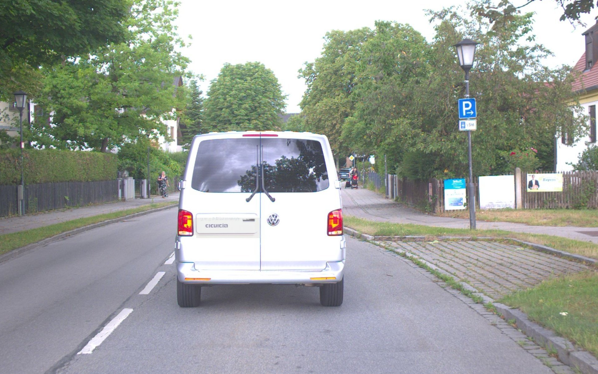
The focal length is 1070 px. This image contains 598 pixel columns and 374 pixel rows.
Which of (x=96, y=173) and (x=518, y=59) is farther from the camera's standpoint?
(x=96, y=173)

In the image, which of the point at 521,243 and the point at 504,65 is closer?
the point at 521,243

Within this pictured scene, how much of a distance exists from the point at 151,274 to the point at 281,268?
575 cm

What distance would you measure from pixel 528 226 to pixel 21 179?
58.6 ft

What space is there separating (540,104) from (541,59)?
2447 millimetres

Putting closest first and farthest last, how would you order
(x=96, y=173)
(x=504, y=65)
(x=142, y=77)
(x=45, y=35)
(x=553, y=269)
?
(x=553, y=269), (x=45, y=35), (x=504, y=65), (x=96, y=173), (x=142, y=77)

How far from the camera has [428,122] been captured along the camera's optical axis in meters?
31.6

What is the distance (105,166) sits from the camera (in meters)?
47.2

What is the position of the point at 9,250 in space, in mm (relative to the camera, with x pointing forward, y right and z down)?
(21277, -5744, 1256)

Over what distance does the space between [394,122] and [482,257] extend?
15086mm

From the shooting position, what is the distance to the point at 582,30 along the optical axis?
12.4 meters

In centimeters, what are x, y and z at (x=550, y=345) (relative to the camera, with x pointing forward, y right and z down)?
(927, 217, 136)

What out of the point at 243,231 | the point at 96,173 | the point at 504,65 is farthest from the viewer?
the point at 96,173

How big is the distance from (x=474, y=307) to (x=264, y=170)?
2998 millimetres

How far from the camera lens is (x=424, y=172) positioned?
1409 inches

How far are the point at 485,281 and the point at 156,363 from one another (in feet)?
23.0

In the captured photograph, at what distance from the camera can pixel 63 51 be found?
73.5 feet

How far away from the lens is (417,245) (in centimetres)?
2159

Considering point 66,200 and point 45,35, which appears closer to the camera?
point 45,35

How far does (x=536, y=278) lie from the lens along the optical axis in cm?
1476

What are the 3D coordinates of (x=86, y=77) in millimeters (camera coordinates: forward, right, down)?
(54805, -10845, -5533)

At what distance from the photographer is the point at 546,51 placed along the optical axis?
31242mm

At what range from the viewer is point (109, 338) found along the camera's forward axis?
9993 mm
